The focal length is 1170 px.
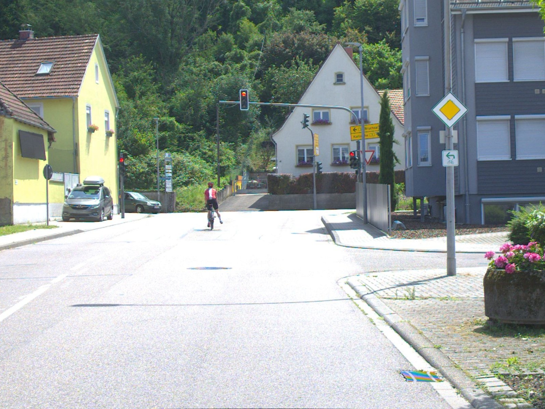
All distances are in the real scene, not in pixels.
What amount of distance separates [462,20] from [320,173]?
3864cm

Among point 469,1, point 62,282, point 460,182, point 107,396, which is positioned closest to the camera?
point 107,396

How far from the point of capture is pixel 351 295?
651 inches

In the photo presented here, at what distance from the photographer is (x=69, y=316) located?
45.2 ft

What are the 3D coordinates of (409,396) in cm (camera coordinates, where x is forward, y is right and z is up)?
(857, 101, -139)

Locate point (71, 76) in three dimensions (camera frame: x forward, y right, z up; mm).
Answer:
(60036, -10357, 6542)

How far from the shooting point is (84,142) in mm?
59035

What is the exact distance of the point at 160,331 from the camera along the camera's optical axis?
40.4ft

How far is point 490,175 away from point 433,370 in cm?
3070

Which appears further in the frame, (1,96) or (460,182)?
(1,96)

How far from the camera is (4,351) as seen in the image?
10985mm

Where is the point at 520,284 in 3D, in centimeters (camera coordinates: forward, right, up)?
(1111, 235, -75)

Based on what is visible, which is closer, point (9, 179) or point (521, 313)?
point (521, 313)

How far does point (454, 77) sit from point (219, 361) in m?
35.1

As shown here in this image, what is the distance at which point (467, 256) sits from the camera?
25611 millimetres

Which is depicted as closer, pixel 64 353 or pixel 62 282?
pixel 64 353

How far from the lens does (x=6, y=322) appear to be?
45.3 feet

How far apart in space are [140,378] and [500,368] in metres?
2.87

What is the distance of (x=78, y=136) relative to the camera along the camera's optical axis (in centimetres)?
5910

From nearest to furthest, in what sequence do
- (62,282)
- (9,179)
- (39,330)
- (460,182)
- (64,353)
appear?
1. (64,353)
2. (39,330)
3. (62,282)
4. (460,182)
5. (9,179)

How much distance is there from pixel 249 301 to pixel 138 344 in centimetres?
437

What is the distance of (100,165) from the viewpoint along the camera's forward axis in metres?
60.7

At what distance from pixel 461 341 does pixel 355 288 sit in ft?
23.0
